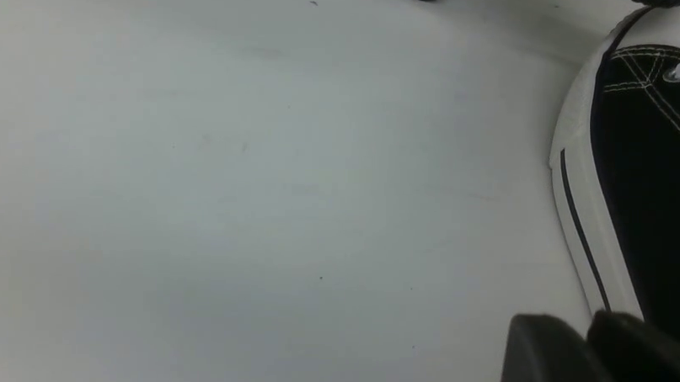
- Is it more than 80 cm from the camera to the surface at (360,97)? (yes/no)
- no
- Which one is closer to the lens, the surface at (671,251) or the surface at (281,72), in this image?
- the surface at (671,251)
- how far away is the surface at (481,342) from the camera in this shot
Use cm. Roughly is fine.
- about 26 cm
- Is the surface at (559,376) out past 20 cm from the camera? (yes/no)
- no
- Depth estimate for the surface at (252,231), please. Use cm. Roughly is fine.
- about 26 cm
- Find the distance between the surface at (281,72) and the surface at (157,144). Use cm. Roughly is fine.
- about 7 cm
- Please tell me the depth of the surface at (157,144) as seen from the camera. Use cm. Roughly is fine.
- about 27 cm
